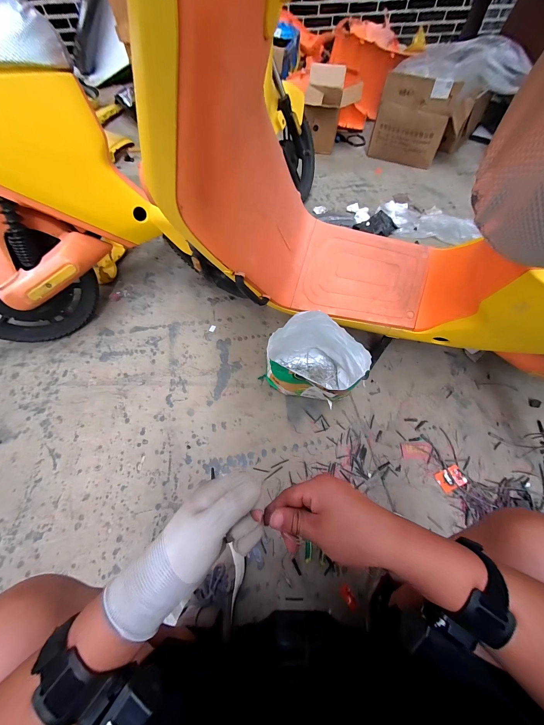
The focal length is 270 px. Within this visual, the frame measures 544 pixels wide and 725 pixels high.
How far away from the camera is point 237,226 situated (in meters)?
0.482

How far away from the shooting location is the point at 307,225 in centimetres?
75.4

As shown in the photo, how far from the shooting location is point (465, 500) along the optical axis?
716mm

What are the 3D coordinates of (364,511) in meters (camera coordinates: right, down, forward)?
(0.087, 0.139, 0.245)

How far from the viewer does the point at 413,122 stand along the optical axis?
1352 mm

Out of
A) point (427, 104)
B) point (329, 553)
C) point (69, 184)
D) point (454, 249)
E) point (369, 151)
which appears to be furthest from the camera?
point (369, 151)

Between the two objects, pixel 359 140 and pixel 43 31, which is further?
pixel 359 140

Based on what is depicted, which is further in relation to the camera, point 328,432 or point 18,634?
point 328,432

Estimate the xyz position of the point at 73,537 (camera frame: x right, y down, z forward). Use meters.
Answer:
(-0.521, 0.460, 0.696)

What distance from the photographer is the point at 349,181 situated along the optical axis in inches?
57.07

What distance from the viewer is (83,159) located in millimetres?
723

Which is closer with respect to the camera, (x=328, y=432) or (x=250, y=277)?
(x=250, y=277)

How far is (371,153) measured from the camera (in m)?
1.566

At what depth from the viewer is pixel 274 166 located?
0.551 meters

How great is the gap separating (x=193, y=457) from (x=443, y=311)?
76.9 centimetres

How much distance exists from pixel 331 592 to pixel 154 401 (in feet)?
2.342

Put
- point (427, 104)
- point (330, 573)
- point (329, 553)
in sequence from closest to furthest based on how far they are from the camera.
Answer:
point (329, 553) < point (330, 573) < point (427, 104)

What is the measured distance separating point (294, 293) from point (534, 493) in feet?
2.819

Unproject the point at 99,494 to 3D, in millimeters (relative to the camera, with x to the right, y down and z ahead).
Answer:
(-481, 368, 740)

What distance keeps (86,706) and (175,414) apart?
0.669 meters

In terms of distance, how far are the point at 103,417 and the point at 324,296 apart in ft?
2.553

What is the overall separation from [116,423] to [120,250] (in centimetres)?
75.1

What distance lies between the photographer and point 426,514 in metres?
0.710
